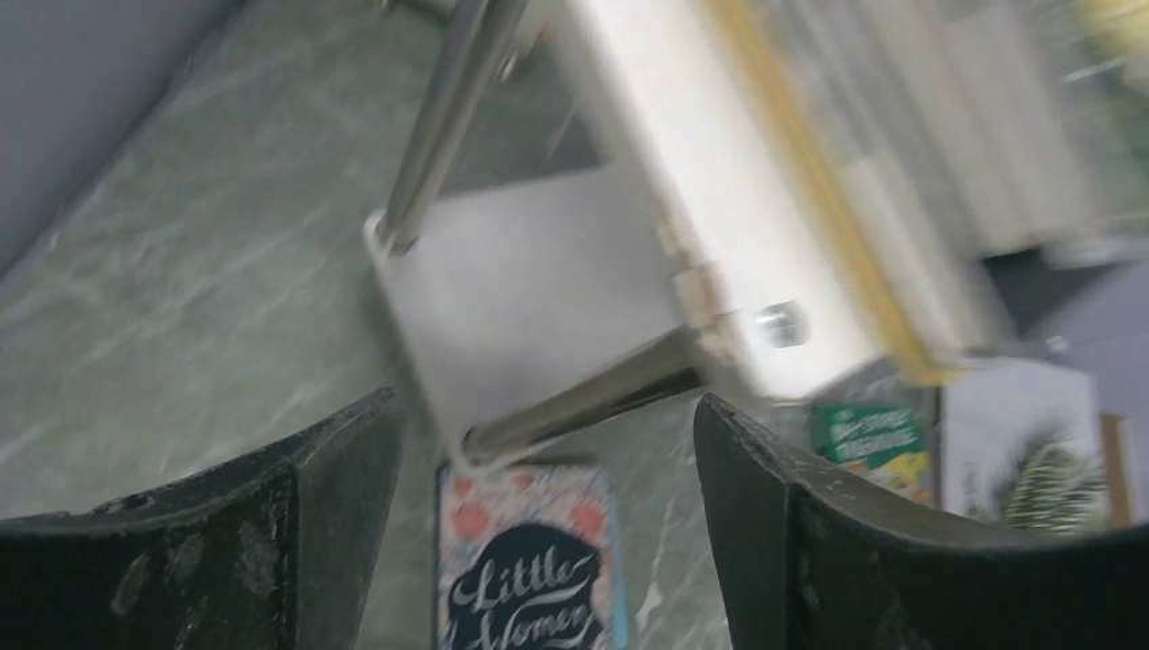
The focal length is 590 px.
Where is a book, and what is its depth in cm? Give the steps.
Position in the image: (529, 595)
Edges: (438, 557), (615, 557)
Apparent span = 615 - 438 = 177 px
Real span ~ 13.3 cm
Depth = focal length * real span / apparent span = 590 * 13.3 / 177 = 44.3 cm
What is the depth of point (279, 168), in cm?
46.2
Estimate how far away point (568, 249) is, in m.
0.478
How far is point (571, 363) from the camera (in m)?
0.451
